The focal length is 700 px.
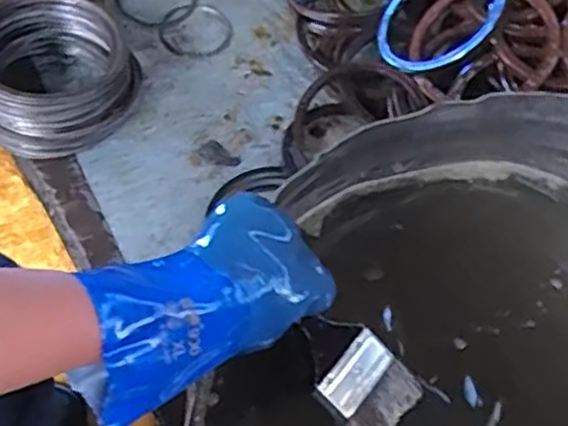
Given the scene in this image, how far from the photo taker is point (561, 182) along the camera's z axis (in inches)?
29.29

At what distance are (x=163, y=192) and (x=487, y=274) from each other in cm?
49.0

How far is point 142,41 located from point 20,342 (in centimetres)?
89.0

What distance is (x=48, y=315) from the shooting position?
38.1 centimetres

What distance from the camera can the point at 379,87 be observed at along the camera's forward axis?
1122 millimetres

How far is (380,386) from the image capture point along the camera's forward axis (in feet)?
1.744

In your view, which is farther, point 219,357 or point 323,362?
point 323,362

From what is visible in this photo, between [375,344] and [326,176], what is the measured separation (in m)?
0.176

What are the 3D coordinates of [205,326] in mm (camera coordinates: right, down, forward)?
(-51, 73, 451)

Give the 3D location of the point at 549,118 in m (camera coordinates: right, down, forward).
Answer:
(0.245, -0.089, 0.678)

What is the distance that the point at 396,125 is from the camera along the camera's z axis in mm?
627

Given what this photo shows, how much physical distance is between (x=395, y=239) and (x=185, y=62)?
60.0 cm

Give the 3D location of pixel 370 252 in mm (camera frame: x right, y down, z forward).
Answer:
(83, 38, 695)

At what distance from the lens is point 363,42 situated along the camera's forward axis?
3.692 ft

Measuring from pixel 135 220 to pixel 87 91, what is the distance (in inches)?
7.64

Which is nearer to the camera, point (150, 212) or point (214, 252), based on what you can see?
point (214, 252)

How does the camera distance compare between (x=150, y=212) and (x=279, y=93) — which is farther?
(x=279, y=93)

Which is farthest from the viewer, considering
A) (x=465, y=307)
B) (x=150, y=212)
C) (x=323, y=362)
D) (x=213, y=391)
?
(x=150, y=212)

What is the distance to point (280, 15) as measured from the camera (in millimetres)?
1231

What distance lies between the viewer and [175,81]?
1.121 m

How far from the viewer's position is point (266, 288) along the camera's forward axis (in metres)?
0.484

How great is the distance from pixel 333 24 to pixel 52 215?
0.555 meters

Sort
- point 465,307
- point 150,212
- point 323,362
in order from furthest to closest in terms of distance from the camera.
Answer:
point 150,212 → point 465,307 → point 323,362
